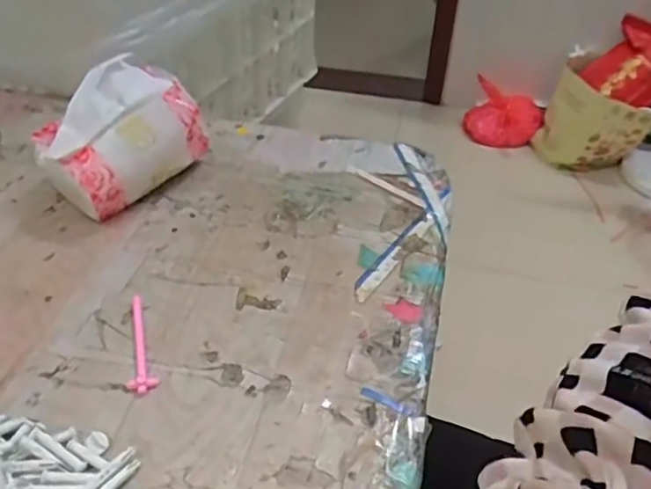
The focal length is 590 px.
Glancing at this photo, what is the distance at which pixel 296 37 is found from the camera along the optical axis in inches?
47.78

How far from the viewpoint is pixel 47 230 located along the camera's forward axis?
53.4 centimetres

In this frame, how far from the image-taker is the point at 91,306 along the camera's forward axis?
465 millimetres

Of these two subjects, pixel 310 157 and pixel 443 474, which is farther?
pixel 310 157

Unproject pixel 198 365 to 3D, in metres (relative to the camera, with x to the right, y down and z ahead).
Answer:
(-0.091, 0.086, 0.425)

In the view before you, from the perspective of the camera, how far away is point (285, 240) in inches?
20.55

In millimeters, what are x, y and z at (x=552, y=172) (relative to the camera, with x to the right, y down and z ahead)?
(748, -236, 1957)

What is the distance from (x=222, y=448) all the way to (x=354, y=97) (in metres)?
1.92

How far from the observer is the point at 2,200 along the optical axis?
570mm

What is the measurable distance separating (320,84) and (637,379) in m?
1.94

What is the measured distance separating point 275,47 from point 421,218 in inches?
29.41

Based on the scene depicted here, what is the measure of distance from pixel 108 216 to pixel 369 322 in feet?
0.86

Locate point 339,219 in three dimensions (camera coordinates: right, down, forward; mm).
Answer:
(12, -23, 542)

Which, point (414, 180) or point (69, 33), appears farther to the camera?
point (69, 33)

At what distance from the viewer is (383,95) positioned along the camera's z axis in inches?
88.42

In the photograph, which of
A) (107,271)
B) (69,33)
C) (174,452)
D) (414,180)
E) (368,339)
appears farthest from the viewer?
(69,33)

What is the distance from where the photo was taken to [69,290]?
0.48 metres

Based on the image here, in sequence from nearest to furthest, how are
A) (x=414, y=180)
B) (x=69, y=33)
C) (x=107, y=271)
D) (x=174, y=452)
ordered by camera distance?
(x=174, y=452) → (x=107, y=271) → (x=414, y=180) → (x=69, y=33)

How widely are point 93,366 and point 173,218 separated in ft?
0.54

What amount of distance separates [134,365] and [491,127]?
182.4 cm

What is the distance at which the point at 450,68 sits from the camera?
2.09 m

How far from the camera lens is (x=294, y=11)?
1.18 meters

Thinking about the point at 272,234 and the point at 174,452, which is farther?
the point at 272,234
